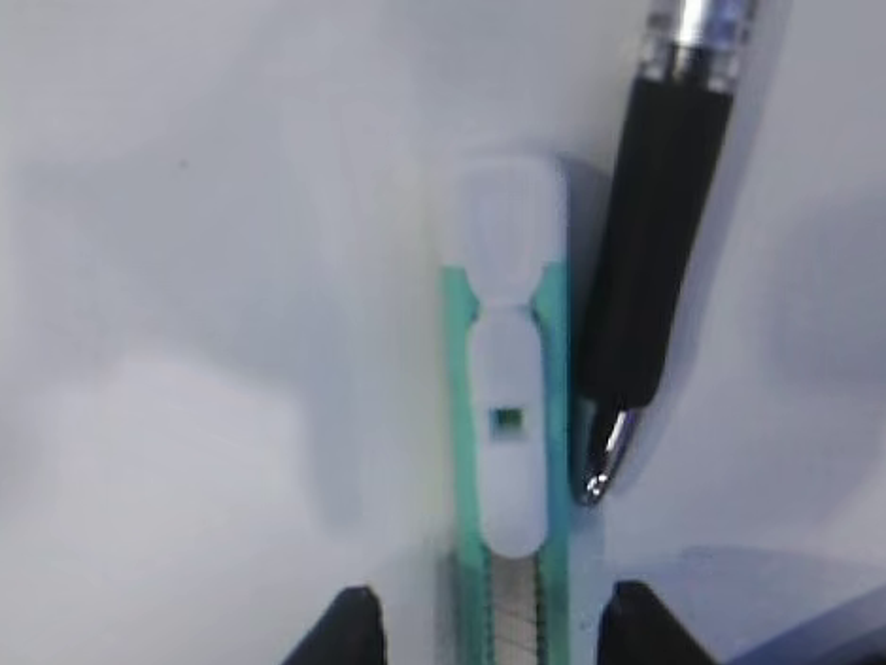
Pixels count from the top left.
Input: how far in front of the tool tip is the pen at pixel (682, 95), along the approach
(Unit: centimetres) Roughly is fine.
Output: approx. 1 centimeter
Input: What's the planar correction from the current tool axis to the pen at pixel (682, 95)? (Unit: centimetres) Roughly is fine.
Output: right 2 centimeters and up 6 centimeters
